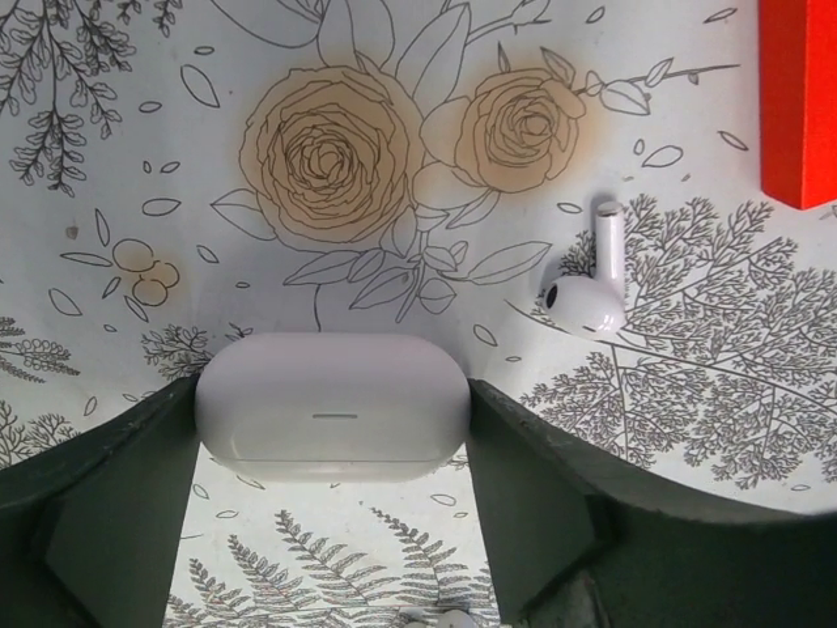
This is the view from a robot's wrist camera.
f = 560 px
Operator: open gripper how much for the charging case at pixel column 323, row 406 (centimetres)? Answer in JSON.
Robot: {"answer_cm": 3.4}
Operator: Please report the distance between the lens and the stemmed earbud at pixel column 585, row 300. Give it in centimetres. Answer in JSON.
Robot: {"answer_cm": 12.9}
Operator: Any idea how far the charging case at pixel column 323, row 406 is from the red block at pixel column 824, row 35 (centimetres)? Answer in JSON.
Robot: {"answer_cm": 11.8}
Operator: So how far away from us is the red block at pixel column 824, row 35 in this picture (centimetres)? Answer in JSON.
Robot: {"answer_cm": 10.2}
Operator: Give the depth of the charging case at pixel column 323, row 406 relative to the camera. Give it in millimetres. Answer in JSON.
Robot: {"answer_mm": 125}
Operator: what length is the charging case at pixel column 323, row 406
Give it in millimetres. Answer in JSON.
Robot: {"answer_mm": 62}
